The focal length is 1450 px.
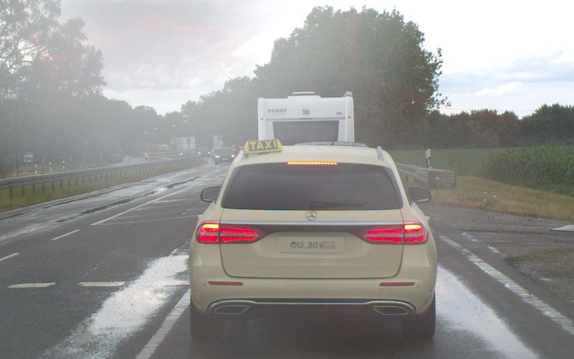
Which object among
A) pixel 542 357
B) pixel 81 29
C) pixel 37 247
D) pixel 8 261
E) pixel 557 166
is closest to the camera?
pixel 542 357

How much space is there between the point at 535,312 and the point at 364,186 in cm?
313

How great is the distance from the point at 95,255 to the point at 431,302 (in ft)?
34.5

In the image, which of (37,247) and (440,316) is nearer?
(440,316)

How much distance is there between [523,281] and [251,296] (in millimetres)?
6329

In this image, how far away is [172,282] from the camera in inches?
386

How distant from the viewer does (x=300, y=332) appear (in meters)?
10.4

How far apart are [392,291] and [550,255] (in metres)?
9.59

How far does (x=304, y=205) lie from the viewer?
9.94 metres

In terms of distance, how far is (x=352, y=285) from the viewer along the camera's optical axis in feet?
32.3

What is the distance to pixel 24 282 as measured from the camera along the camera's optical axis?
16.1m

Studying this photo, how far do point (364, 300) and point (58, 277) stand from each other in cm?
726

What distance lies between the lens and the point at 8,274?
56.0ft

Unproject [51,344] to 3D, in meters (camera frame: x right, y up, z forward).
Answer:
(-1.75, -1.22, 10.81)

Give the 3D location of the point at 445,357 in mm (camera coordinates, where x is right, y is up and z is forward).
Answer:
(1095, -1222, 10021)

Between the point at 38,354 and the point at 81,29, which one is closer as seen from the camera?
the point at 38,354

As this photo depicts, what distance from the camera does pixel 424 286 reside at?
9.92 meters

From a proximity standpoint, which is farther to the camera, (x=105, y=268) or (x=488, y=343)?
(x=105, y=268)

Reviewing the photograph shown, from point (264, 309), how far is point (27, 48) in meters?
57.4

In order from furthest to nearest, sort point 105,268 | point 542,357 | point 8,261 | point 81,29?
point 81,29, point 8,261, point 105,268, point 542,357

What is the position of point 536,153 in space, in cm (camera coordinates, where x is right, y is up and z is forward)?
(1236, 127, 7159)

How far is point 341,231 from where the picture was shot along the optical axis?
9.98 meters

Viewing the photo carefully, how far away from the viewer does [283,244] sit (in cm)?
979
